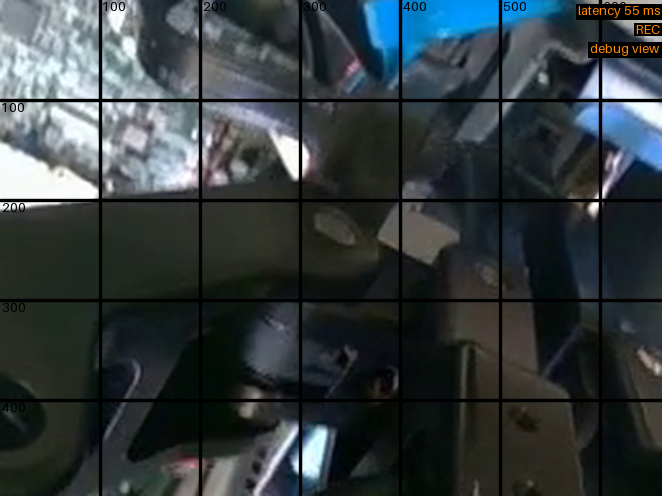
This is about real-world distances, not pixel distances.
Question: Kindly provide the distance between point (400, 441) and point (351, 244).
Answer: 2.4 centimetres

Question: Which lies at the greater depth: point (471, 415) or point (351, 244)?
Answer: Point (351, 244)

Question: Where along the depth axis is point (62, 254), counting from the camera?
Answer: 9.1 centimetres

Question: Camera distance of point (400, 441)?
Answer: 10.0 centimetres

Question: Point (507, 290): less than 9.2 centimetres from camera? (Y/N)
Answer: N

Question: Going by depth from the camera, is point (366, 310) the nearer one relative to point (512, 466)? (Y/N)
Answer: N

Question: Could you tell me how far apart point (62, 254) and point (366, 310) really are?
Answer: 3.4 centimetres

